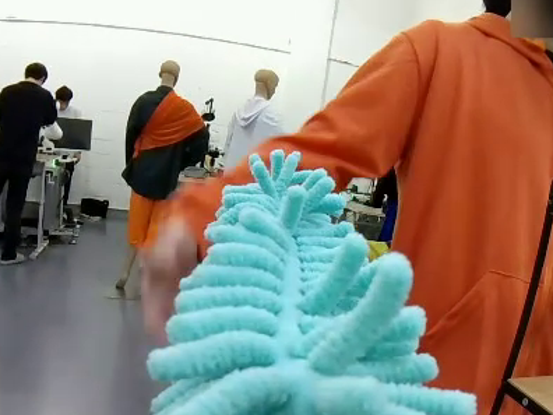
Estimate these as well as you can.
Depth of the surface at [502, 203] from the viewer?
about 0.596 metres
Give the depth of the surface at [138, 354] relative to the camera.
about 2.633 metres
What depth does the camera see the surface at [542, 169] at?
about 0.610 metres
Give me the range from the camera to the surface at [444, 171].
about 0.610 metres
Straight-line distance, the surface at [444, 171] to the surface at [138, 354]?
about 2.397 metres
